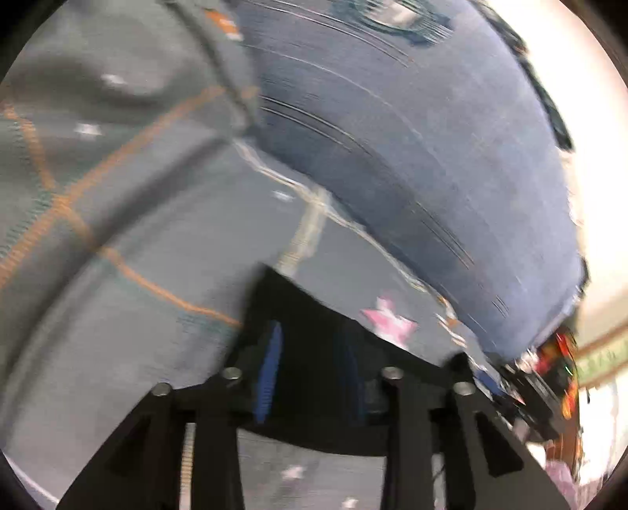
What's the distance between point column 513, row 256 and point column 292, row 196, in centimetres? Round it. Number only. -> 49
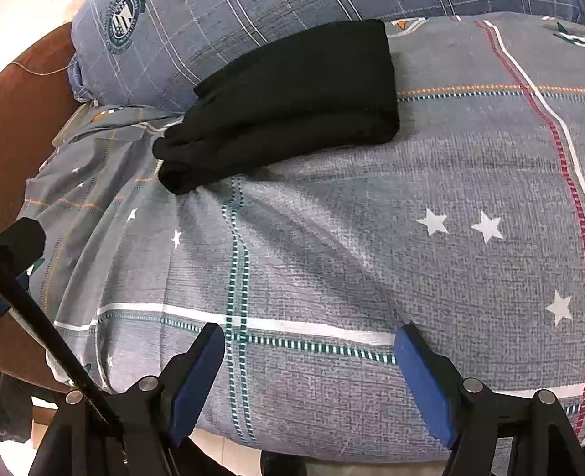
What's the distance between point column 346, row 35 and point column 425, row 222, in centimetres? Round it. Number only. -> 17
